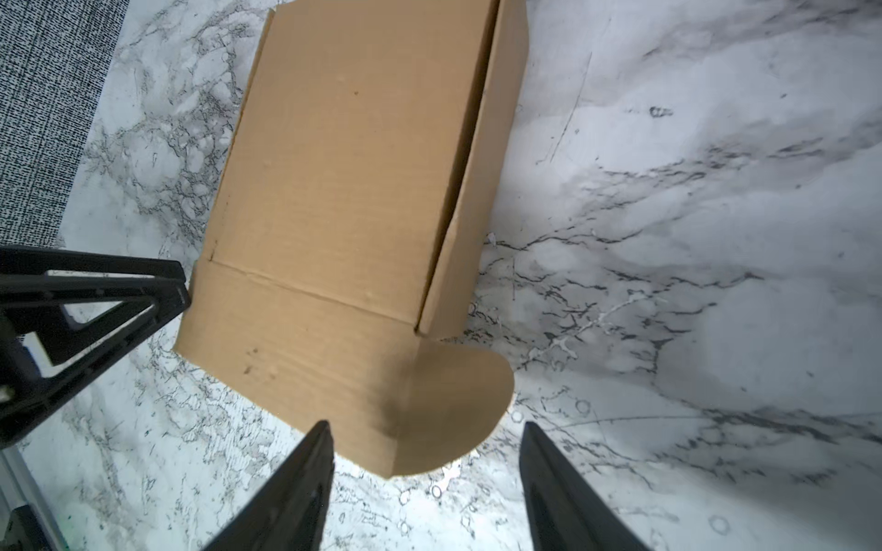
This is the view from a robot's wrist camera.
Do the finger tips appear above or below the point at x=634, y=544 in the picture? In the picture, the finger tips are above the point at x=634, y=544.
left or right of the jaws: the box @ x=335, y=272 My answer: left.
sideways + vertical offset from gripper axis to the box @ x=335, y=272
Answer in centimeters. It's 3.7 cm left and 2.6 cm up.
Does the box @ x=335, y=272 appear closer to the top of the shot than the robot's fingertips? Yes.
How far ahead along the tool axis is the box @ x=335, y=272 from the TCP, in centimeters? The box @ x=335, y=272: 5.3 cm.
